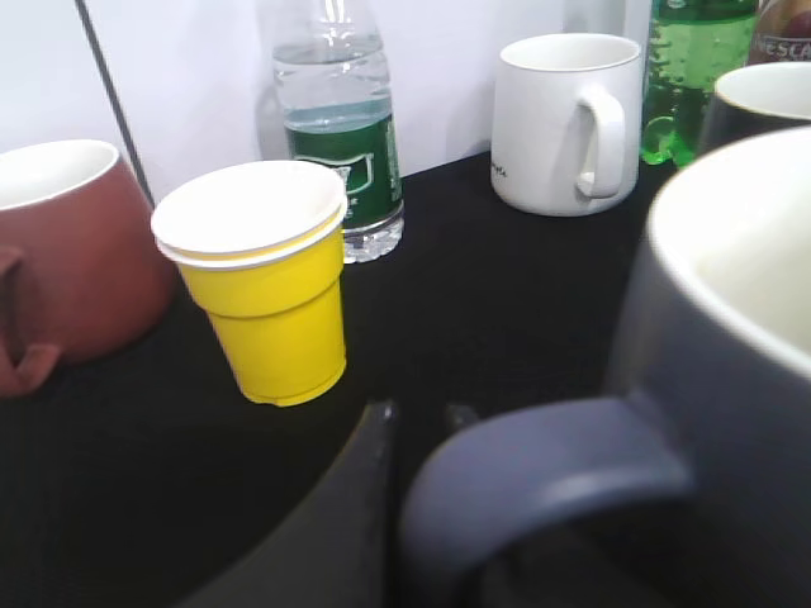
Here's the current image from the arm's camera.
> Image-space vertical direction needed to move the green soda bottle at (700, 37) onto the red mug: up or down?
down
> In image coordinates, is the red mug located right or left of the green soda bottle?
left
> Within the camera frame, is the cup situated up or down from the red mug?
up
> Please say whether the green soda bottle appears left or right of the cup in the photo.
right
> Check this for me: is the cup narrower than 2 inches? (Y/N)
N
